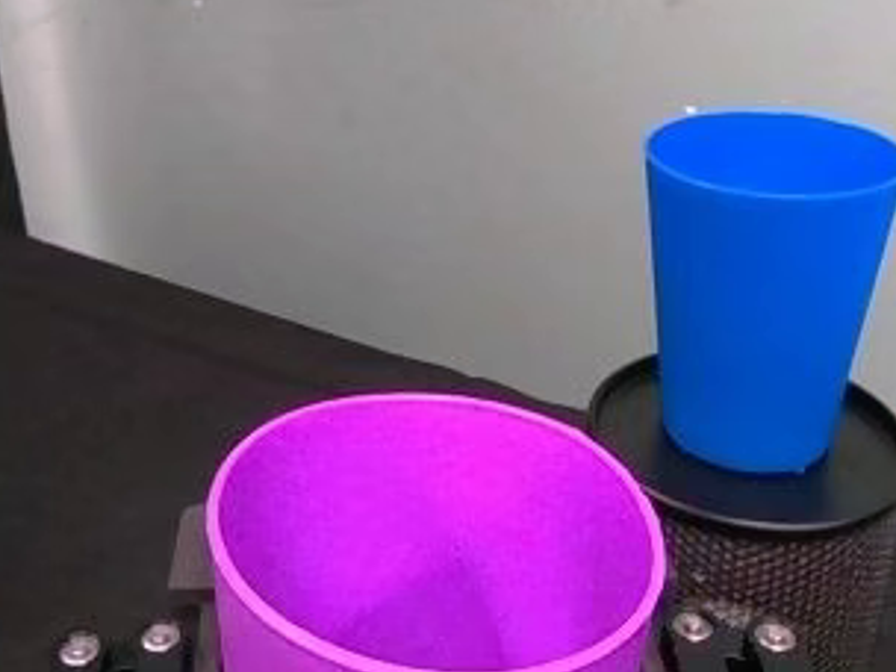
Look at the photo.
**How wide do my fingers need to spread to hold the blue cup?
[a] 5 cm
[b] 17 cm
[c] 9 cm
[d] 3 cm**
[a] 5 cm

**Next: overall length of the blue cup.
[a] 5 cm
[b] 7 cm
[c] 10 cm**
[c] 10 cm

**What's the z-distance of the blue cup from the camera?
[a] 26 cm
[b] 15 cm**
[a] 26 cm

